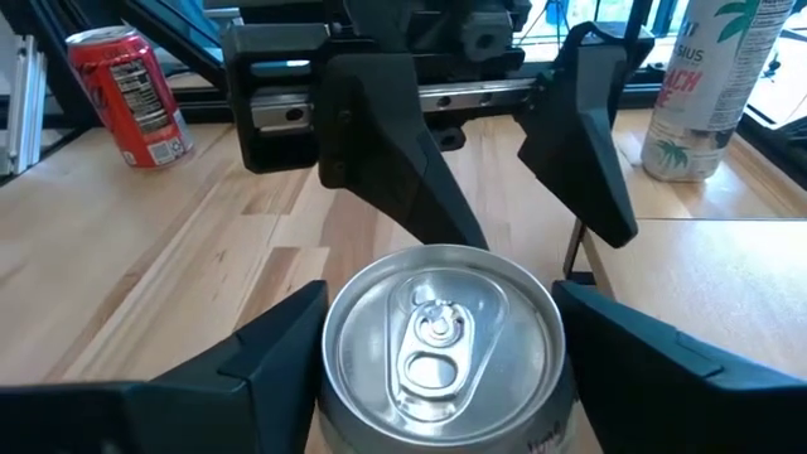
Input: the red can how wide
(Unit: cm) Digits only.
Output: 6.5
Input: Give me the depth of the red can. (Unit: cm) Digits only.
Output: 36.1
